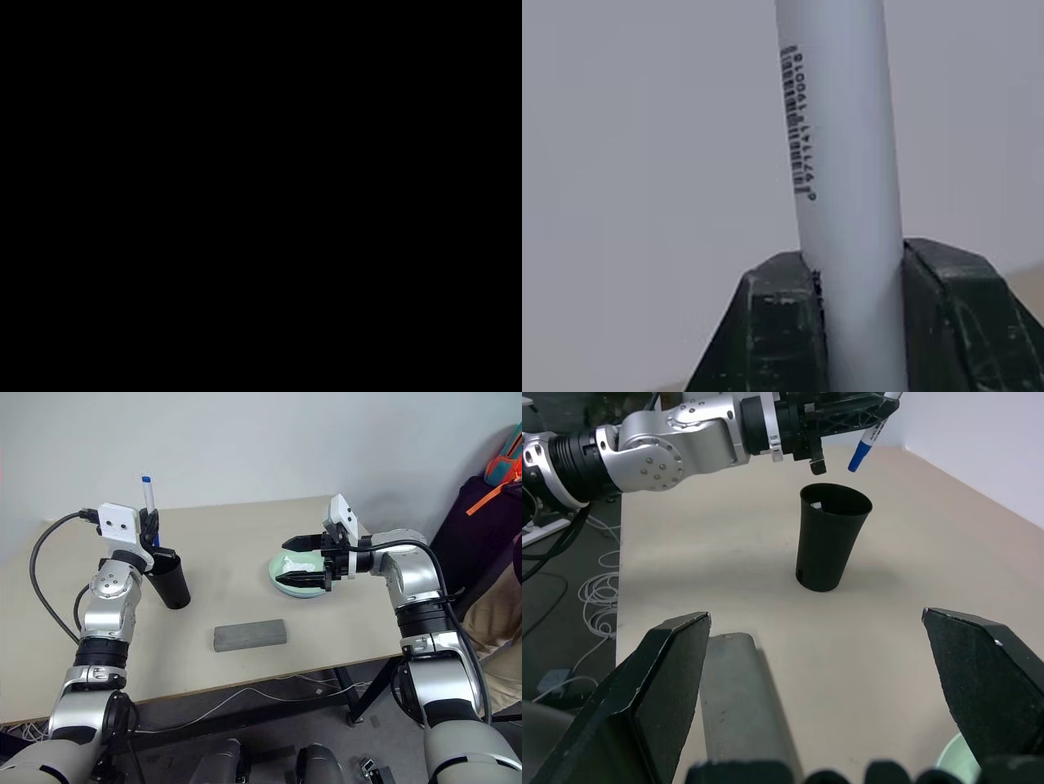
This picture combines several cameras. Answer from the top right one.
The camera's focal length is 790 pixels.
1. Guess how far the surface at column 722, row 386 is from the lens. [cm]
The depth is 6.8 cm.
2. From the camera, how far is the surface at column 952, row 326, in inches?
It's 2.8 in away.
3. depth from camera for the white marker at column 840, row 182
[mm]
About 91 mm.
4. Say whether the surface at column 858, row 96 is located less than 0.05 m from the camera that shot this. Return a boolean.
false
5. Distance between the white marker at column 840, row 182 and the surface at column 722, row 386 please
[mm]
I get 31 mm.
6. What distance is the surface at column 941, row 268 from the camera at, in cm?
It's 8.3 cm away.
